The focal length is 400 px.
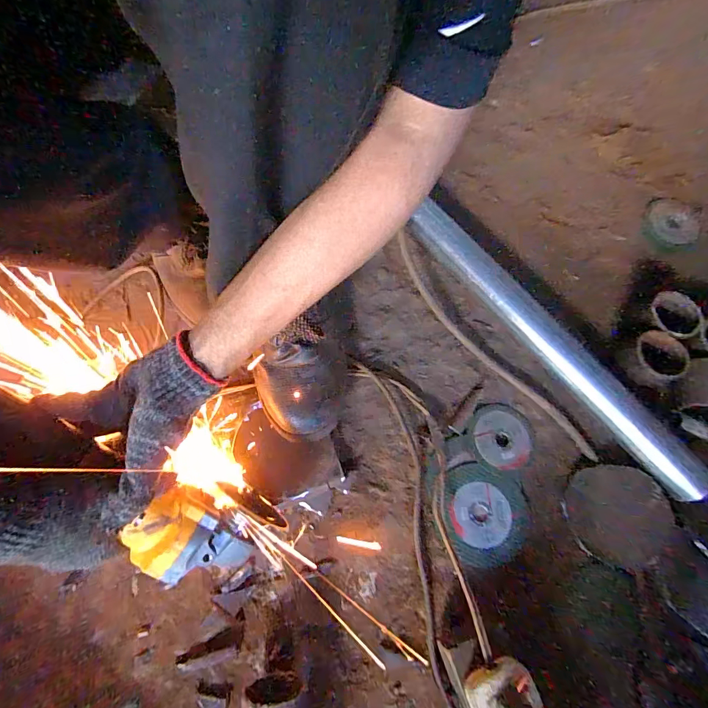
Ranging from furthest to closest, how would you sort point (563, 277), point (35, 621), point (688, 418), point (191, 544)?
point (563, 277)
point (688, 418)
point (35, 621)
point (191, 544)

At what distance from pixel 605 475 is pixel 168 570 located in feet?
1.56

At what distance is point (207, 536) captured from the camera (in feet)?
1.09

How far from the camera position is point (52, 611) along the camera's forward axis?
1.295 feet

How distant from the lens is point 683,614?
1.486 feet

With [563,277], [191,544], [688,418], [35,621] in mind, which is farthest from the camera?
[563,277]

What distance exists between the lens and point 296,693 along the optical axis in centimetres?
36.4

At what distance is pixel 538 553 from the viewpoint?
0.47m

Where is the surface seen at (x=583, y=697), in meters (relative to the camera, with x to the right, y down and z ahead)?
(0.221, 0.334, 0.415)

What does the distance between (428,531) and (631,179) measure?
1.948ft

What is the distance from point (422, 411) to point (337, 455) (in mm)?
114

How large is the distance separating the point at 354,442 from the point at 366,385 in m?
0.07

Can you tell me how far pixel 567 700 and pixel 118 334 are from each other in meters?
0.63

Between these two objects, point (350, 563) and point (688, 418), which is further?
point (688, 418)

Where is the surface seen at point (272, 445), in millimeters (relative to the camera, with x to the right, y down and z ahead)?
(-94, 103, 448)

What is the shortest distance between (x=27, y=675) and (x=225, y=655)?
19.7cm

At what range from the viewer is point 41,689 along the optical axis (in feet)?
1.23

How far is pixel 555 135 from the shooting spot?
708mm

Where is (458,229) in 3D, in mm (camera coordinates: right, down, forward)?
(133, -162, 521)

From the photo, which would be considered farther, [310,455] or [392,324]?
[392,324]

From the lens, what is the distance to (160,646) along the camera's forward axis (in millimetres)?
396

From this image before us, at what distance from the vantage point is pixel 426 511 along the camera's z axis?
46.0 cm

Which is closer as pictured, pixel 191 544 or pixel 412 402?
pixel 191 544
